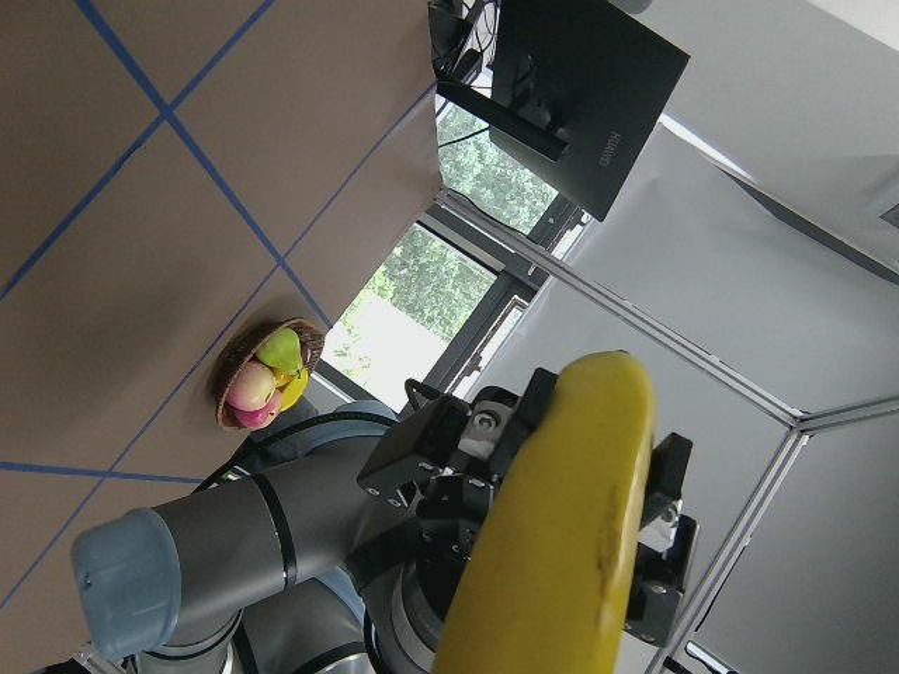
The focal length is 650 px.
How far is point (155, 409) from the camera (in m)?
0.953
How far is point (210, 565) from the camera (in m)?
0.366
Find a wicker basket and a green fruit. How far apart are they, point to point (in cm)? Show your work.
Wicker basket: pixel (235, 357), depth ≈ 104.6 cm
Green fruit: pixel (278, 351), depth ≈ 106.1 cm
Gap in the image plane ≈ 6.6 cm
Depth gap = 106.1 − 104.6 = 1.5 cm
Total distance = √(gap in the image plane² + depth gap²) = √(6.6² + 1.5²) = 6.8 cm
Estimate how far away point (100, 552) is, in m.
0.343
